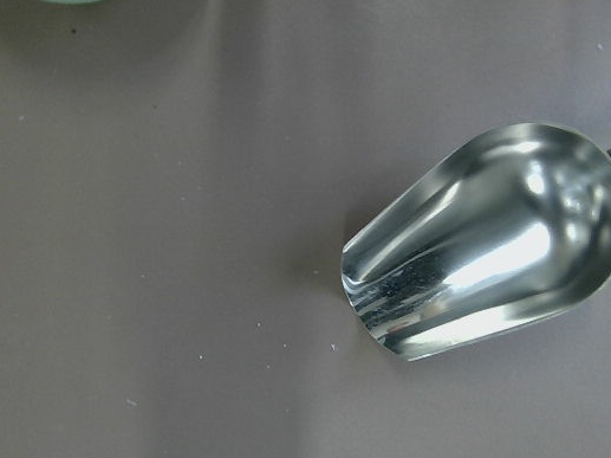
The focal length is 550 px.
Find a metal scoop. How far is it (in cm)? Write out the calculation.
Pixel: (512, 230)
Opposite edges: (514, 124), (574, 304)
Size in pixels = √((574 - 514)² + (304 - 124)²) = 190 px
Real size ≈ 9.4 cm
Depth = focal length × real size / size in pixels = 550 × 9.4 / 190 = 27.2 cm
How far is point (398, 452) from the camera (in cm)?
30.5
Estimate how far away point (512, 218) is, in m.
0.284
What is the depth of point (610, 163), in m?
0.258
